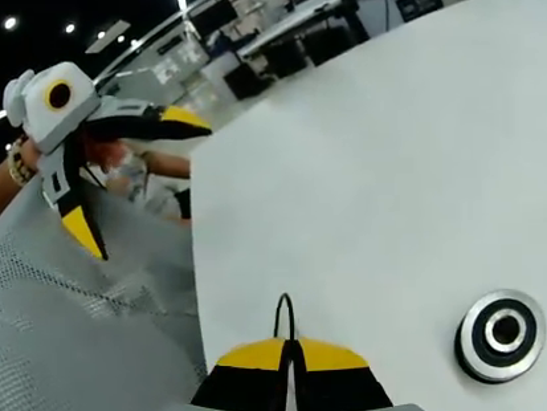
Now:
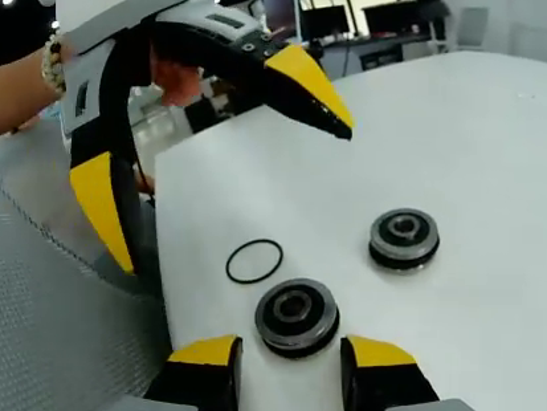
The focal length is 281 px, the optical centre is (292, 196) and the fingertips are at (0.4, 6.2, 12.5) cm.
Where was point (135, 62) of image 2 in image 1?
[79, 153]
